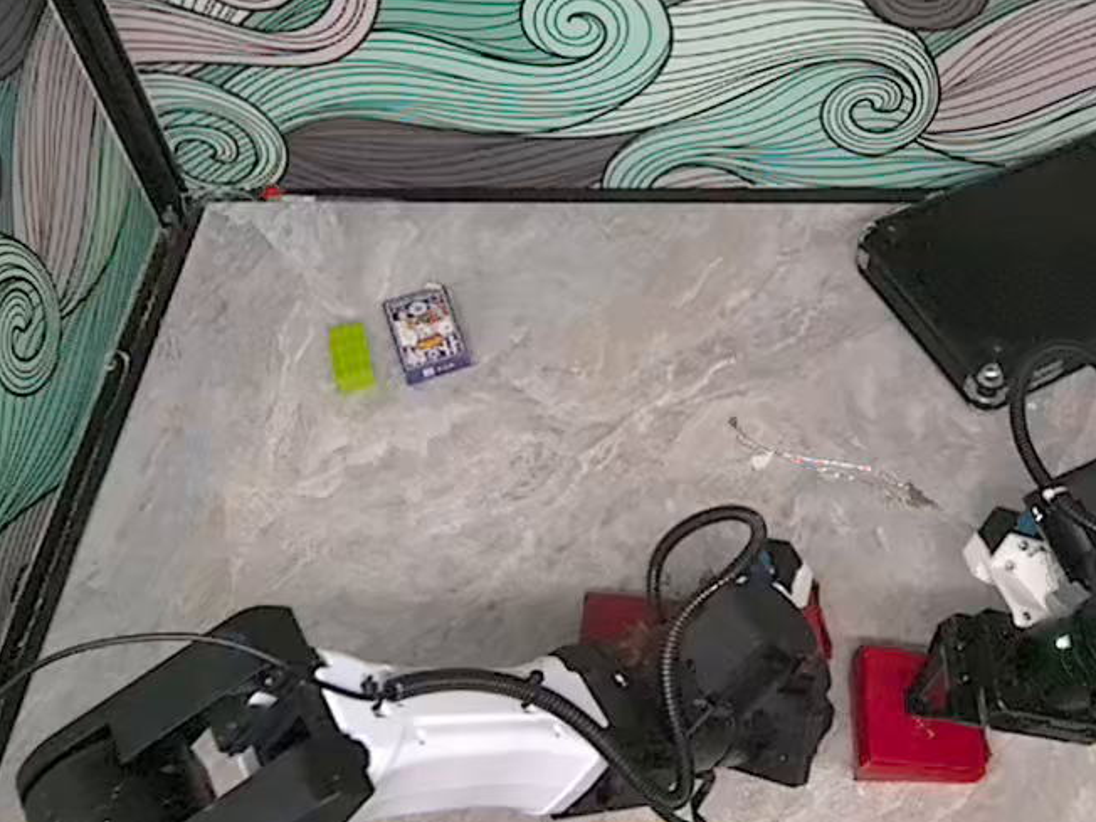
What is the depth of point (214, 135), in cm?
122.0
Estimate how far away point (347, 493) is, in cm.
102.0
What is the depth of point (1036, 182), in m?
1.177
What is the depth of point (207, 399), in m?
1.085
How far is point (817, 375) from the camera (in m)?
1.101
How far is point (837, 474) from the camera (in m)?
1.027
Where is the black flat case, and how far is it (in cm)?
(1016, 310), 108.4 cm
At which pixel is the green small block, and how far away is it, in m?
(353, 362), 1.087 m
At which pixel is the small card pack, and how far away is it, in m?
(427, 333), 1.104 m
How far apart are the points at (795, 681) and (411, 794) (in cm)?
32.2
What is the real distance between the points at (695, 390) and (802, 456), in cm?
11.5
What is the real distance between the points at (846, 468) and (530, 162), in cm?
46.0
